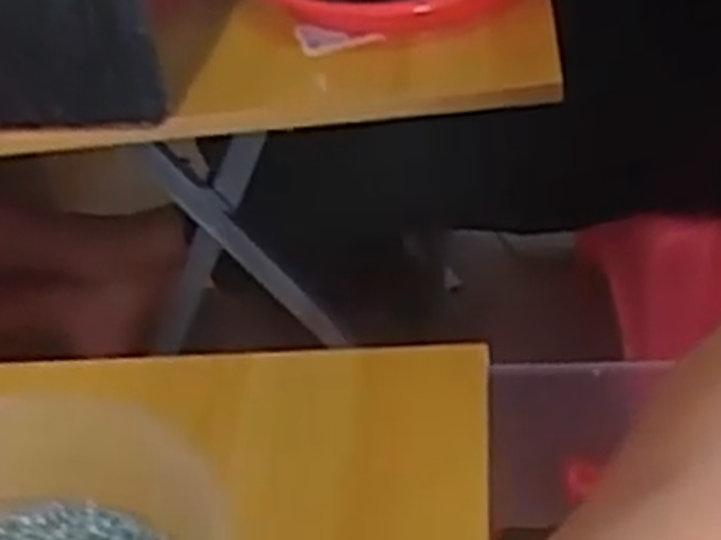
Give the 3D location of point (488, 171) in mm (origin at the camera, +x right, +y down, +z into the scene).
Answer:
(94, -72, 866)

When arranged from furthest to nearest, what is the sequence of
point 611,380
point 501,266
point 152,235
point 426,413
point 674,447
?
point 501,266
point 152,235
point 611,380
point 426,413
point 674,447

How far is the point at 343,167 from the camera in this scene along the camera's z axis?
87.3 centimetres

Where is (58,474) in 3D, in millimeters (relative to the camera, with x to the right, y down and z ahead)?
(-120, 82, 471)

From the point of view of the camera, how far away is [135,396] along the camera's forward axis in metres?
0.54

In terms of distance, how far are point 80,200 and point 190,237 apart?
0.13 meters

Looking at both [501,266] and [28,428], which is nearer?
[28,428]

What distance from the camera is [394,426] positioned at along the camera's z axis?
1.758ft

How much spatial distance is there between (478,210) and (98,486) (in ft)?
1.73

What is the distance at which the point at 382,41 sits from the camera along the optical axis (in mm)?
850

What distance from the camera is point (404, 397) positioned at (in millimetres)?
536

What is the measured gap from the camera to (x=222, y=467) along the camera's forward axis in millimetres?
539

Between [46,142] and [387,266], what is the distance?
53.9 centimetres

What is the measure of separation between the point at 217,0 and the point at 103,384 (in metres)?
0.45

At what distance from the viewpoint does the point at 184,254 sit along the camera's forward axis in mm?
1068

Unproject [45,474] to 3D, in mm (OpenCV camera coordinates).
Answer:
(-126, 82, 472)

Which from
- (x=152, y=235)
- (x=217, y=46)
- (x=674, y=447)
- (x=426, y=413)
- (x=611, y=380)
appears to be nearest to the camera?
(x=674, y=447)

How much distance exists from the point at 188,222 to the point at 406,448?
569mm

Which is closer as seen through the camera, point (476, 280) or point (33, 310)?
point (33, 310)

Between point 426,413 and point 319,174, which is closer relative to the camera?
point 426,413

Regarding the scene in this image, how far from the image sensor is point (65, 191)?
1.12 m

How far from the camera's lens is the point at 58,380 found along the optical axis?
539 millimetres

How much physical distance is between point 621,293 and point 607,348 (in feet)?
1.82
